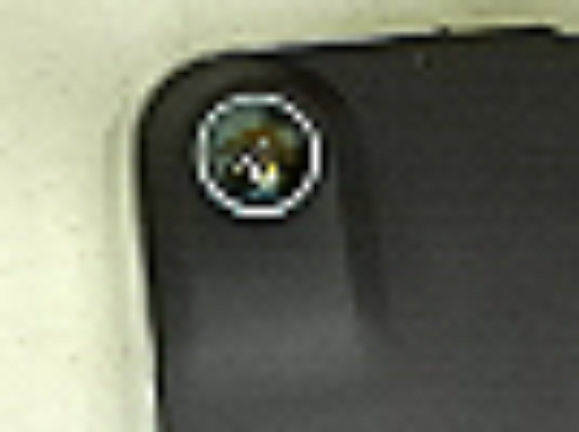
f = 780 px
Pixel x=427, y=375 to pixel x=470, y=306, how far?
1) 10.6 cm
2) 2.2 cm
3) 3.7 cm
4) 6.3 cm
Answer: 3
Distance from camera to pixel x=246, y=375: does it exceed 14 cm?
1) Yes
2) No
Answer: 1
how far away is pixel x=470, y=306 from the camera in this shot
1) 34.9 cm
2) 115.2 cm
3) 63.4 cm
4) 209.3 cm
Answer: 1
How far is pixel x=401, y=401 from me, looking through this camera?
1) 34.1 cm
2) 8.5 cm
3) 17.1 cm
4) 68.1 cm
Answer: 1
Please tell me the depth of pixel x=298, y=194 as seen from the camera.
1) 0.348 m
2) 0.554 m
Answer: 1
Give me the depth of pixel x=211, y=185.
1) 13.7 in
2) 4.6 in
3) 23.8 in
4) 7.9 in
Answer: 1
